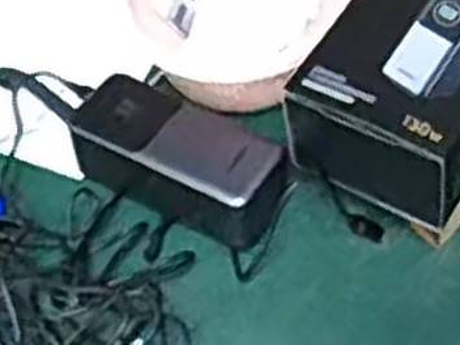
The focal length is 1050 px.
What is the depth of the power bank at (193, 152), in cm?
64.1
